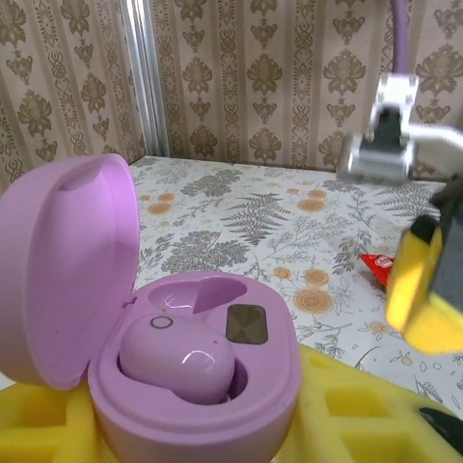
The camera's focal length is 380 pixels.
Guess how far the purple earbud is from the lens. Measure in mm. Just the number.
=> 64
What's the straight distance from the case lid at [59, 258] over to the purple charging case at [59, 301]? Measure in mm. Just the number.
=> 9
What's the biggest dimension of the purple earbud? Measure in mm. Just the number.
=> 21
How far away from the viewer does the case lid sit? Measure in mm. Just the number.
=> 77
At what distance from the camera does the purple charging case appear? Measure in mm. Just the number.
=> 76
